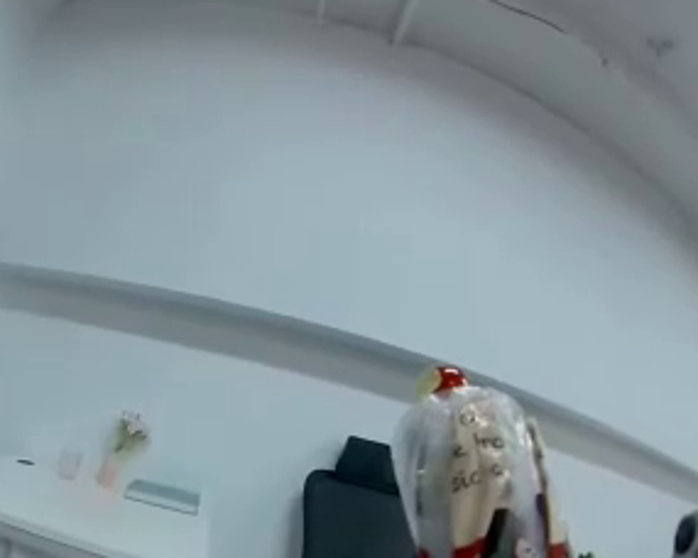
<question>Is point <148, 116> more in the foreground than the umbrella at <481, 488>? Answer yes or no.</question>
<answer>No.</answer>
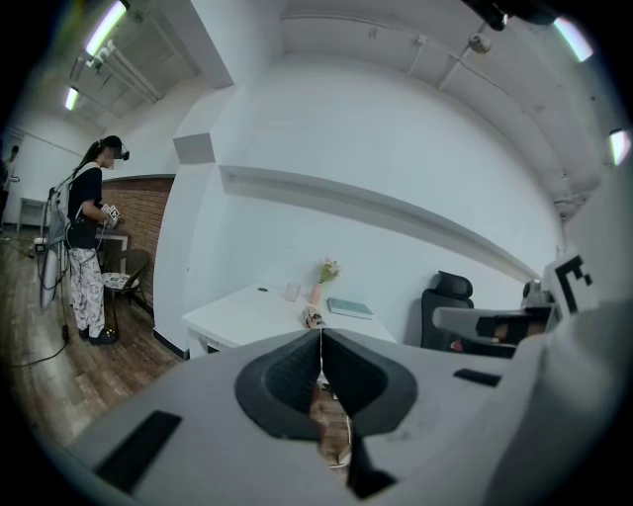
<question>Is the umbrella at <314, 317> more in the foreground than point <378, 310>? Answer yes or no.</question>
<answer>Yes.</answer>
